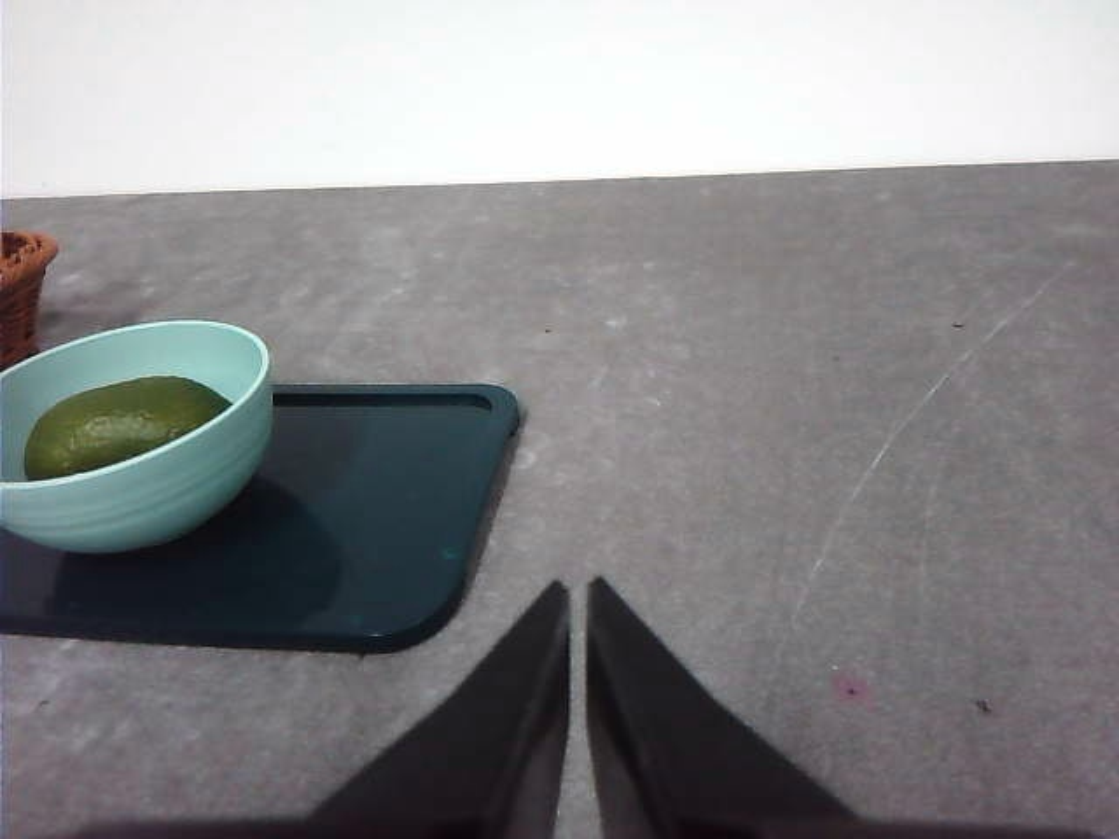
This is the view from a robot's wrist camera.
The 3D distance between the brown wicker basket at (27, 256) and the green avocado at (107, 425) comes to 21.2cm.
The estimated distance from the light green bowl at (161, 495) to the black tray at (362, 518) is 7.5cm.
